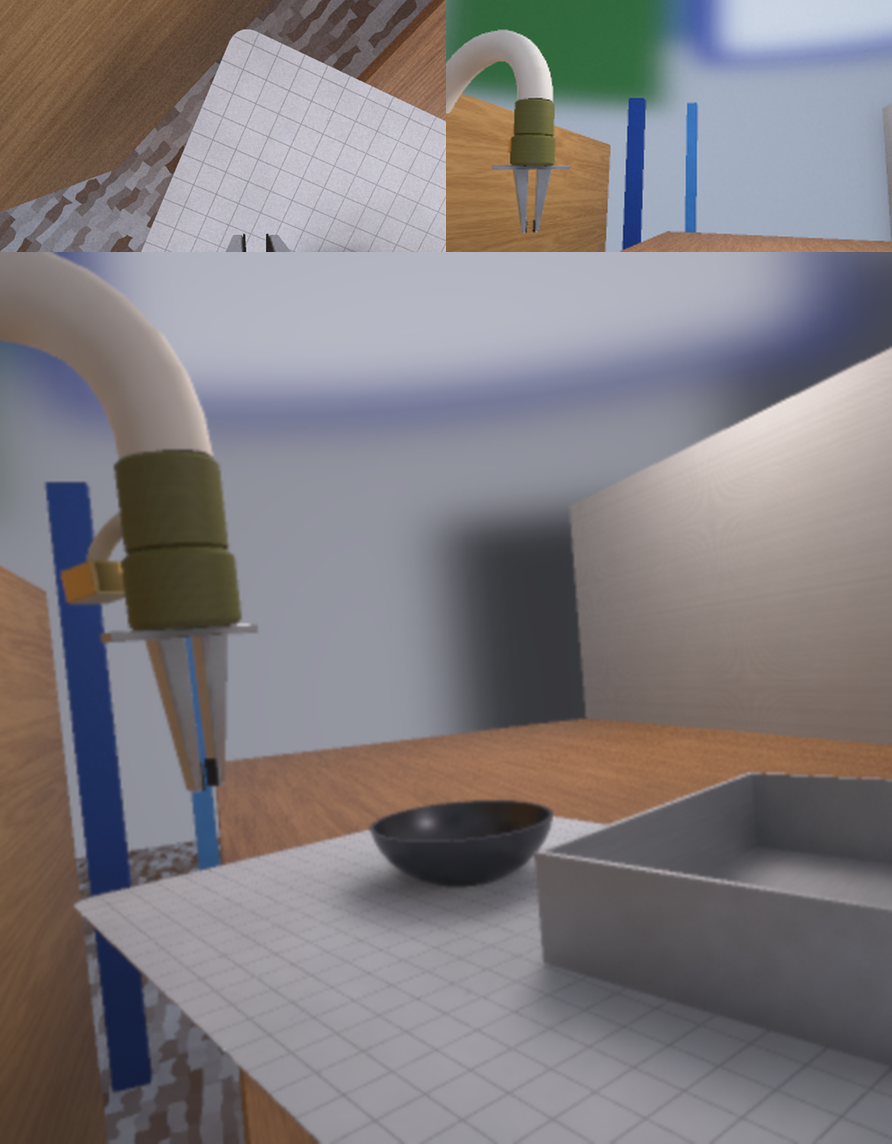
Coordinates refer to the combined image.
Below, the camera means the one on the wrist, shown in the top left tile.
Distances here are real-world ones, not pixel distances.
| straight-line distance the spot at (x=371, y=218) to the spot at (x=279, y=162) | 105 mm |
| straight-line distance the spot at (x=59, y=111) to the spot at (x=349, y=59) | 1034 mm |
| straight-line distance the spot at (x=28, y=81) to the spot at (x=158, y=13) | 226 mm |
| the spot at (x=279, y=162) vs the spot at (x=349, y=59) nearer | The spot at (x=279, y=162) |
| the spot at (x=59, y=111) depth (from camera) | 428 mm |
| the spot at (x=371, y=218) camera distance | 221 mm |
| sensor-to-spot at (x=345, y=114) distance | 223 mm |
